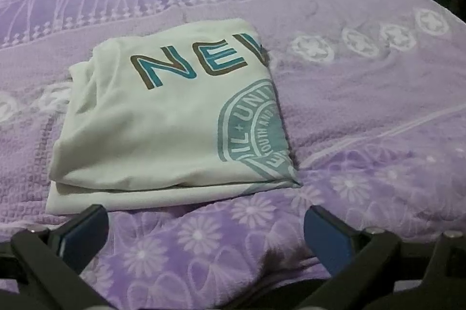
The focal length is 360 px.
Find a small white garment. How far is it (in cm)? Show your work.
Position in the image: (174, 116)
Endpoints: (59, 137), (276, 98)
Span in the image = sqrt((276 - 59)**2 + (137 - 98)**2) = 220 px
Real span ~ 23.7 cm
Distance = focal length * real span / span in the image = 360 * 23.7 / 220 = 38.8 cm
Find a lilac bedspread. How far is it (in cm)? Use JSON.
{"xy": [396, 98], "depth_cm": 44.3}
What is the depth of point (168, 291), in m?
0.261
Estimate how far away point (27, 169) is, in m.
0.343
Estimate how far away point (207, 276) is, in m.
0.268
